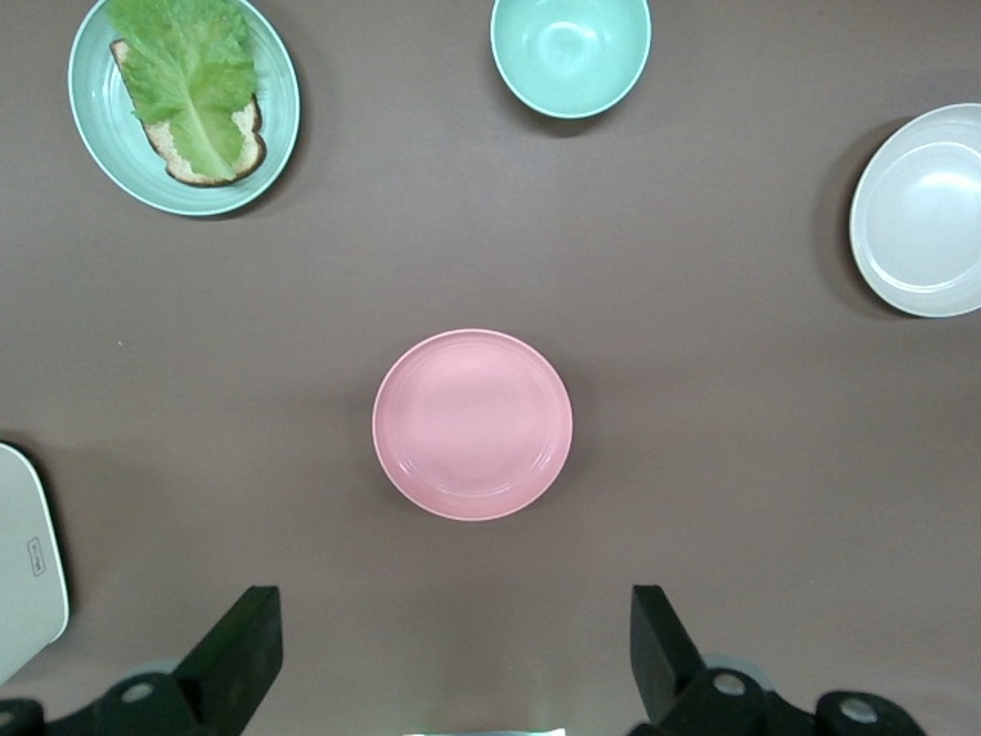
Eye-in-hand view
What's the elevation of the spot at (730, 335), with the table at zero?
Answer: Its height is 0.0 centimeters.
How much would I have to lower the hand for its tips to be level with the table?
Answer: The drop is 43.9 centimeters.
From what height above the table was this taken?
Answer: The camera is at 58.8 centimeters.
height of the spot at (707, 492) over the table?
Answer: Its height is 0.0 centimeters.
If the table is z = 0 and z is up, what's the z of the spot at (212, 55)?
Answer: Its height is 3.3 centimeters.
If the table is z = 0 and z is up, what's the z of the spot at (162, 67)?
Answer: It's 3.1 centimeters up.
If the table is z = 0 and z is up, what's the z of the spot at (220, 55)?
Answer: Its height is 3.3 centimeters.
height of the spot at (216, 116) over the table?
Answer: Its height is 2.8 centimeters.
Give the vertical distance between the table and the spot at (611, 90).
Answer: It's 2.3 centimeters up.
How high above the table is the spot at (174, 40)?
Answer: Its height is 3.0 centimeters.
